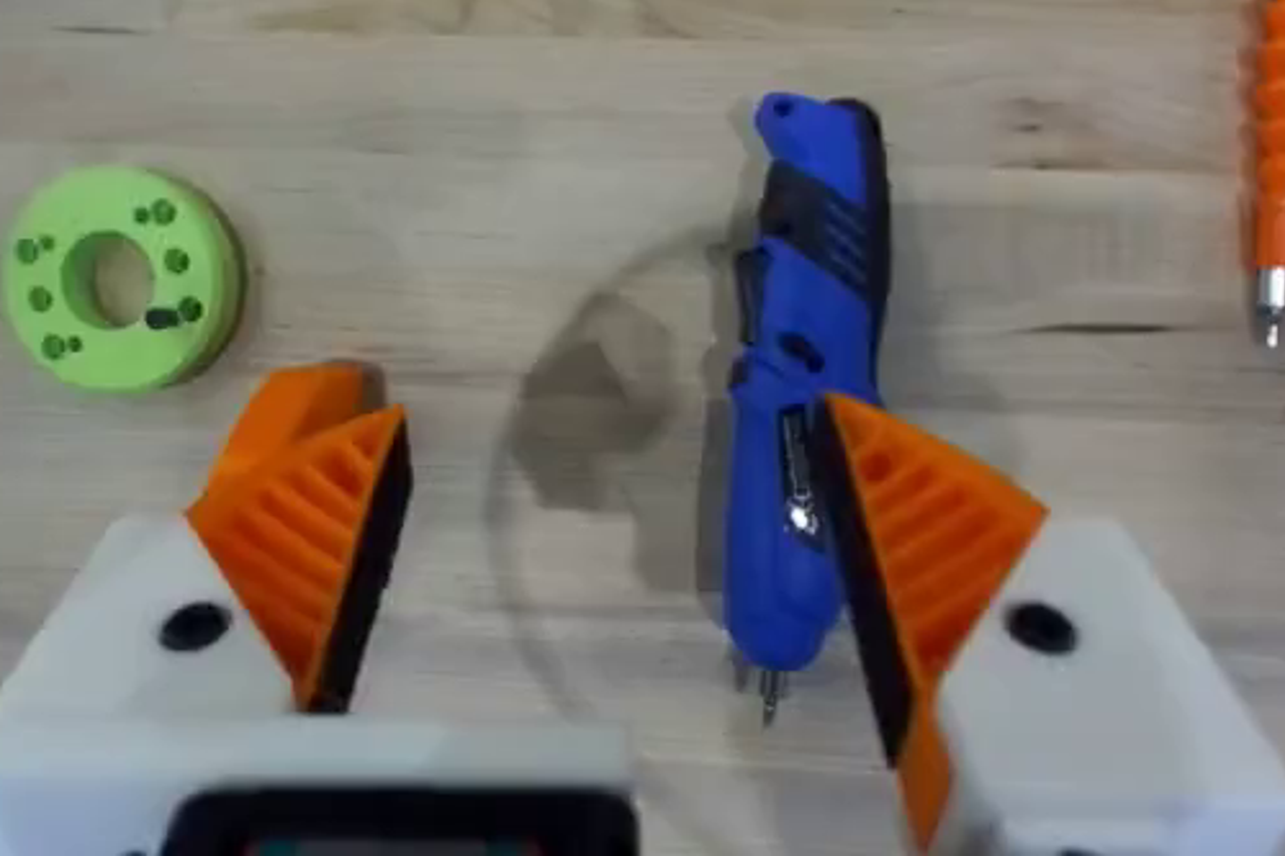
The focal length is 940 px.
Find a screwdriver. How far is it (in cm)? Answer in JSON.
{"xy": [803, 368], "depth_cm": 32.5}
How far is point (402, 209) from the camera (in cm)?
37.3
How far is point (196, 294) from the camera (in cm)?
36.1
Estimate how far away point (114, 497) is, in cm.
39.0
